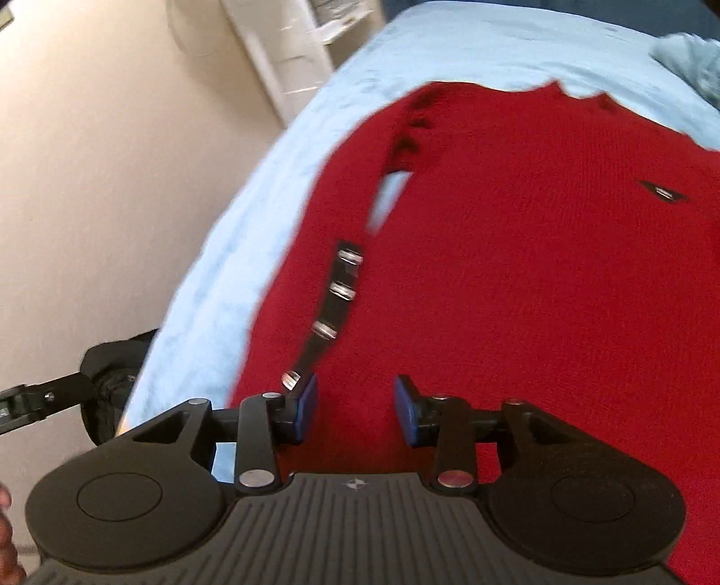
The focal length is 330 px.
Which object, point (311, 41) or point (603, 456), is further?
point (311, 41)

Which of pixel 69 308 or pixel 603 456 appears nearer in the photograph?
pixel 603 456

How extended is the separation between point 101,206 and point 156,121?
251 mm

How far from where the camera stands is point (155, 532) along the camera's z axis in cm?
3.8

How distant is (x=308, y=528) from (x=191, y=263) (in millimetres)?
924

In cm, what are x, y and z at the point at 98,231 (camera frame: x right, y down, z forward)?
(-56.8, -16.1, 57.5)

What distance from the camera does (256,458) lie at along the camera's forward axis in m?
0.065

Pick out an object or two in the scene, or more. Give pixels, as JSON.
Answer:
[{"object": "red knitted cardigan", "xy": [531, 270]}, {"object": "light blue bed cover", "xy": [270, 216]}]

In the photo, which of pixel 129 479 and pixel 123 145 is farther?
pixel 123 145

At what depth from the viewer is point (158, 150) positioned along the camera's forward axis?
666 millimetres

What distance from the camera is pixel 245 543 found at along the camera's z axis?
1.60 inches

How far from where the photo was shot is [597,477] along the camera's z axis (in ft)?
0.160

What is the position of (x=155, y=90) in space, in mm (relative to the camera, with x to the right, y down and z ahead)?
(-490, -520, 593)

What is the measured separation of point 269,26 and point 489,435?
3.364 feet

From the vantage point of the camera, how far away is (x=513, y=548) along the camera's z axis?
0.039 metres

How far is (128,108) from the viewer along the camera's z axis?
0.549 meters

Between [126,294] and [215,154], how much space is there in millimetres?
456

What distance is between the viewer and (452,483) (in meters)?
0.056
